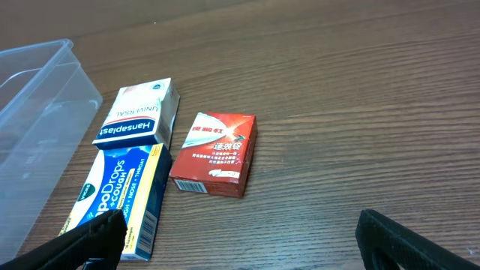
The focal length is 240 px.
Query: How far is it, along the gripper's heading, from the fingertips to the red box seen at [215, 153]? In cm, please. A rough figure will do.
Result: The red box seen at [215, 153]: 14 centimeters.
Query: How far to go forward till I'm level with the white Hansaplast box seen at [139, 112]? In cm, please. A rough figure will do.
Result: Approx. 20 centimeters.
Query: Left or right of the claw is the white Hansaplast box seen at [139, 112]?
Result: Left, judging by the image.
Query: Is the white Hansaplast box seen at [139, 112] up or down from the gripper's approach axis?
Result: You'd move down.
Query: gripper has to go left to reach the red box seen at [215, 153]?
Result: Yes.
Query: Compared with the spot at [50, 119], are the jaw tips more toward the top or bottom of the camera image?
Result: The jaw tips are closer to the bottom edge than the spot at [50, 119].
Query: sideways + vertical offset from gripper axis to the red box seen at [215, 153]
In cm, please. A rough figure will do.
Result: It's 2 centimeters to the left and 5 centimeters down.
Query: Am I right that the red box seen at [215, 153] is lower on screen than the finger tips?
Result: No.
